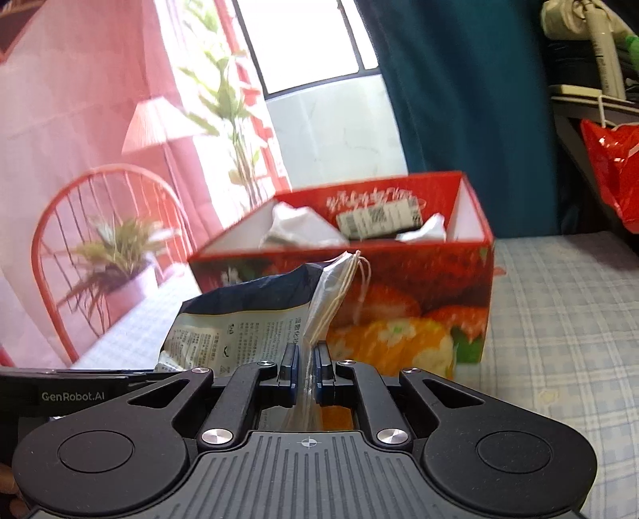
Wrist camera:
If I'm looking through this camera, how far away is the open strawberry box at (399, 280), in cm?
23
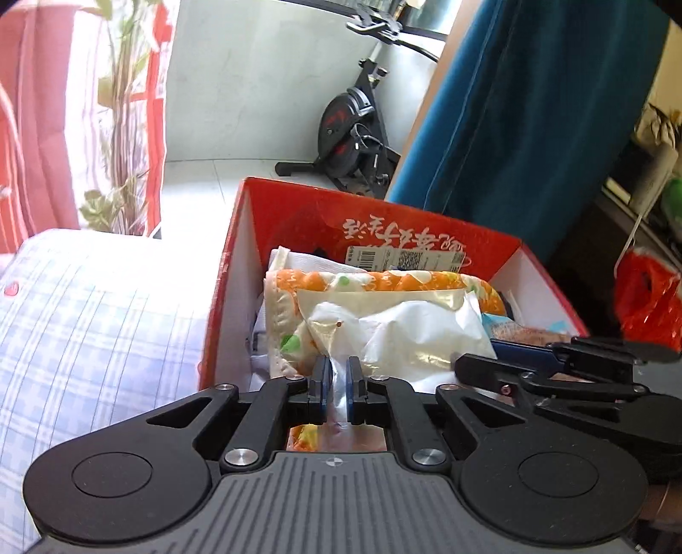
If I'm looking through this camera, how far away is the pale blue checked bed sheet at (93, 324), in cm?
24
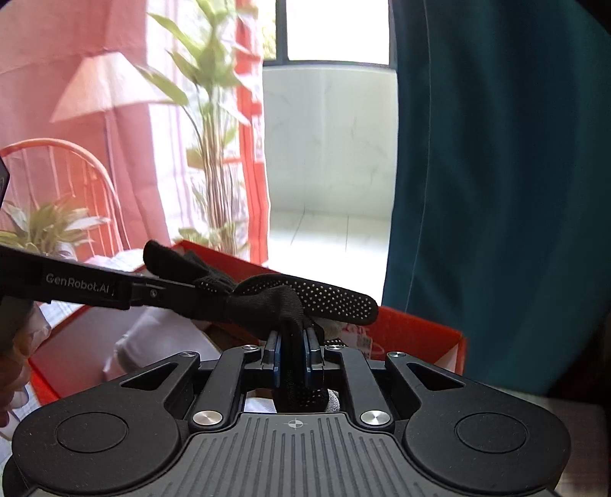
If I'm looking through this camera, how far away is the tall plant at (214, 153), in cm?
69
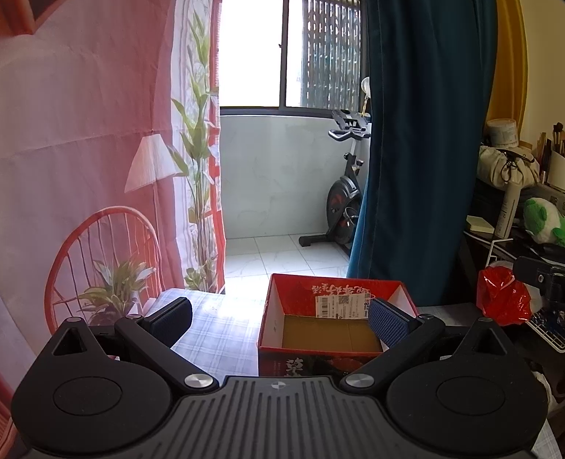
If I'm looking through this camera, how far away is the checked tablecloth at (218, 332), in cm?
59
